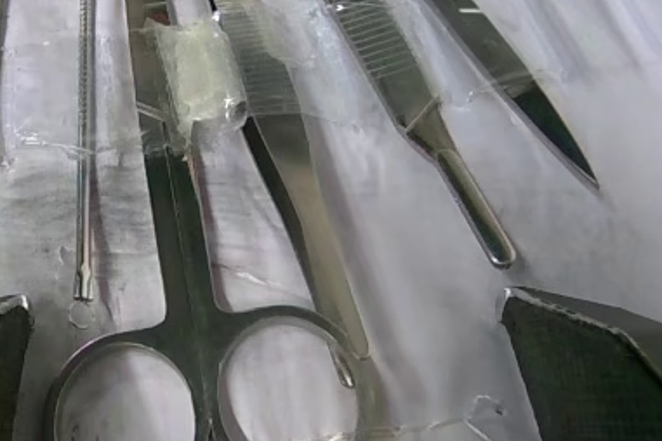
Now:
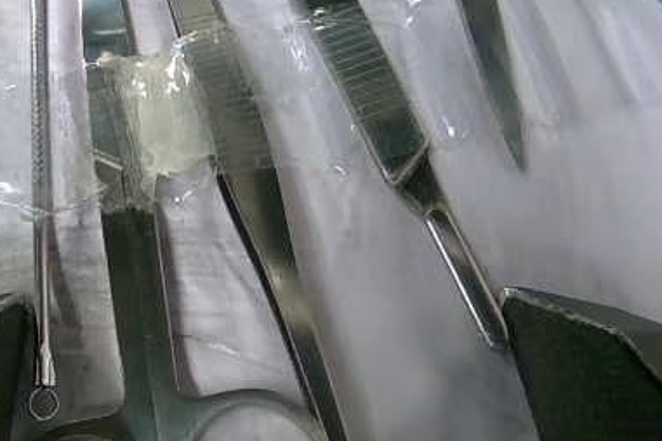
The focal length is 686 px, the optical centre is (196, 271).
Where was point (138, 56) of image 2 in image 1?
[177, 26]
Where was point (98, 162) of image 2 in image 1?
[140, 113]
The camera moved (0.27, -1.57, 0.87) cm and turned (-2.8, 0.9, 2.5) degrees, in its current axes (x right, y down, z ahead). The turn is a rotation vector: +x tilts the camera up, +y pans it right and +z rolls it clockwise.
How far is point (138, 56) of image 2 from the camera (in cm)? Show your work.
Match in image 1: (177, 26)
Lens distortion: small
Without the rotation = (177, 26) rotated by (2.8, -0.9, -2.5) degrees = (154, -11)
Disparity in y = -11 − 56 = -67 px
Pixels from centre = -11 − 271 = -282 px
Depth = (focal length × move down − pixels from centre × move ahead) ÷ disparity = (686 × (-1.57) − (-282) × 0.87) ÷ (-67) = (-1077.02 − (-245.34)) ÷ (-67) = -831.68 ÷ (-67) = 12.4 cm
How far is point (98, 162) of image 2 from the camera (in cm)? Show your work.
Match in image 1: (140, 113)
Lens distortion: small
Without the rotation = (140, 113) rotated by (2.8, -0.9, -2.5) degrees = (121, 80)
Disparity in y = 80 − 162 = -82 px
Pixels from centre = 80 − 271 = -191 px
Depth = (focal length × move down − pixels from centre × move ahead) ÷ disparity = (686 × (-1.57) − (-191) × 0.87) ÷ (-82) = (-1077.02 − (-166.17)) ÷ (-82) = -910.85 ÷ (-82) = 11.1 cm
